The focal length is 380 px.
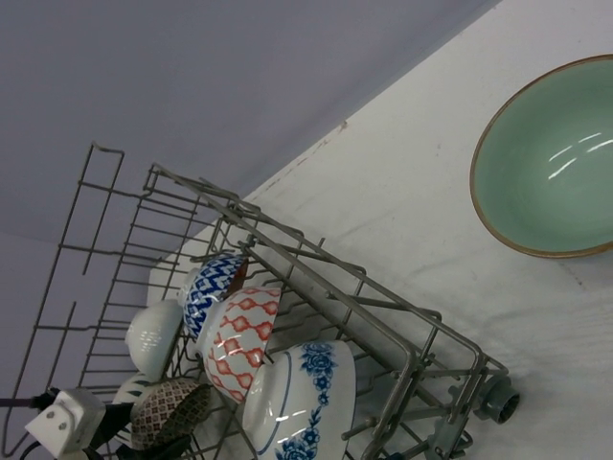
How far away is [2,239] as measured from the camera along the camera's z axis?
2.106ft

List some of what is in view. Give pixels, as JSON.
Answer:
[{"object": "rack wheel", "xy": [498, 402]}, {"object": "green bowl", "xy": [551, 163]}]
